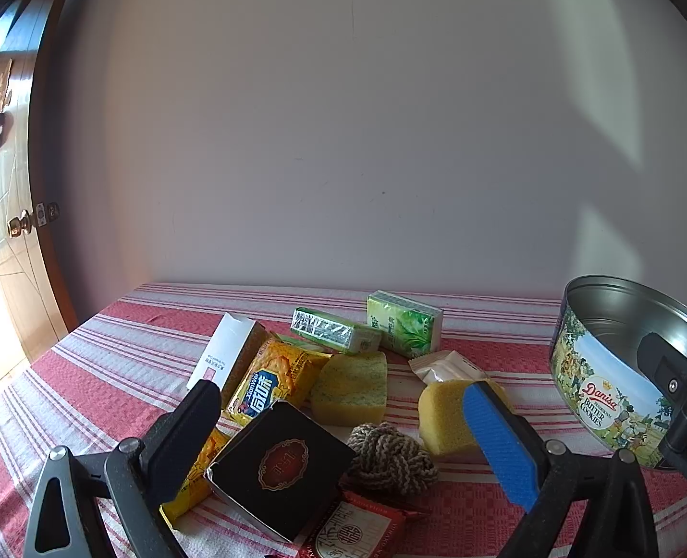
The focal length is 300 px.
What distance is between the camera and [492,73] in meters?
0.27

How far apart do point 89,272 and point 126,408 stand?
2.147 ft

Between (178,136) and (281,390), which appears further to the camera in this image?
(178,136)

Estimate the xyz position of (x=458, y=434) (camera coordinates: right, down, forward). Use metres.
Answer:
(0.066, 0.088, 0.142)

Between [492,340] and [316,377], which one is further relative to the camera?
[492,340]

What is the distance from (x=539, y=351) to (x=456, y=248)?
175 mm

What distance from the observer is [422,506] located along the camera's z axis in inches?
5.01

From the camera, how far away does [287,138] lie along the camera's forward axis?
1.192ft

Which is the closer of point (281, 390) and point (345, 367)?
point (281, 390)

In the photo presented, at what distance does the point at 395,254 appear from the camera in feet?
1.29

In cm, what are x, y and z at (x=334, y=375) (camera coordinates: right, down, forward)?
(-0.7, 7.2, 21.4)

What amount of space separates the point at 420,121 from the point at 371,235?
0.543ft

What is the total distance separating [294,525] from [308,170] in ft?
1.24

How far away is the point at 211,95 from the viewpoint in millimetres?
355

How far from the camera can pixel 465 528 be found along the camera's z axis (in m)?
0.11

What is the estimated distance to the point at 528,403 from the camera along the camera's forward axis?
0.618 ft

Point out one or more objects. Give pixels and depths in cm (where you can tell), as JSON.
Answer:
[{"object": "red striped tablecloth", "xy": [111, 374], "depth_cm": 24.1}, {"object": "rope knot", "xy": [393, 456]}, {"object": "yellow cracker pack", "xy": [272, 382], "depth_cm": 18.4}, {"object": "white box", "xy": [227, 351], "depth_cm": 20.4}, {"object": "black box", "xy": [282, 466], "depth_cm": 10.1}, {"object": "wooden door", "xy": [6, 235]}]

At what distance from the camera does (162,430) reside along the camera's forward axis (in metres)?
0.07
